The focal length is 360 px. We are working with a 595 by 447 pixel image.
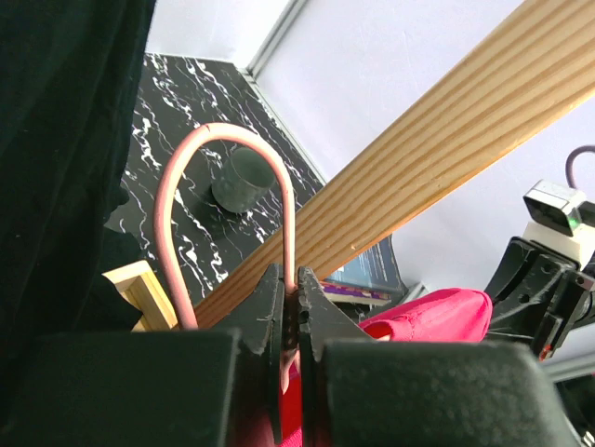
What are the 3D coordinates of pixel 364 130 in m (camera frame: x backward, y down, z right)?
(-0.885, -0.235, 0.161)

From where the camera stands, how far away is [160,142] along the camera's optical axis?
645 mm

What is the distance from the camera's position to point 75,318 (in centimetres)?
31.7

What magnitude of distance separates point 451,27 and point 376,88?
19.1cm

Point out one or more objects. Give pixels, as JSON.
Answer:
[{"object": "t-shirt", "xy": [437, 312]}]

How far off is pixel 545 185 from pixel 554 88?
0.21 metres

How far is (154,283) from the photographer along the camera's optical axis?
1.444 ft

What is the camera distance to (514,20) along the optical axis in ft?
0.47

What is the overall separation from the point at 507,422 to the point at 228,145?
767mm

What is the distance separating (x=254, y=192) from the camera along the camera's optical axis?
0.61 meters

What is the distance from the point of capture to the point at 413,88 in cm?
79.5

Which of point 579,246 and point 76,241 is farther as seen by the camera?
point 579,246

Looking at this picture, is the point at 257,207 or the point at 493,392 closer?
the point at 493,392

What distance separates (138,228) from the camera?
1.731ft

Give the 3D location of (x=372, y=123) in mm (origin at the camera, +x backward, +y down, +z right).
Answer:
(-869, -248, 176)

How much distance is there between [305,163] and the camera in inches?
35.35

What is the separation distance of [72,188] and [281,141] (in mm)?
687

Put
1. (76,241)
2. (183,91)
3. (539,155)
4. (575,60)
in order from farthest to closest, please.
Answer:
(183,91) > (539,155) > (76,241) > (575,60)
